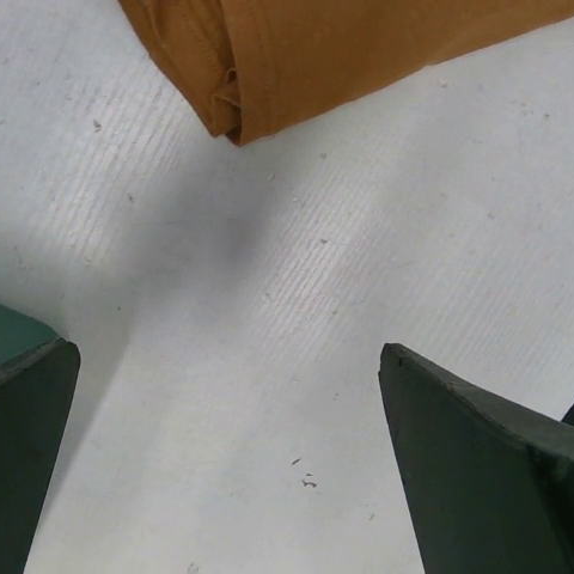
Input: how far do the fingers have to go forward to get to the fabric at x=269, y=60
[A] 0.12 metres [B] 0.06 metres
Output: A
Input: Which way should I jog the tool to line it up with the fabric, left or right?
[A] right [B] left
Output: A
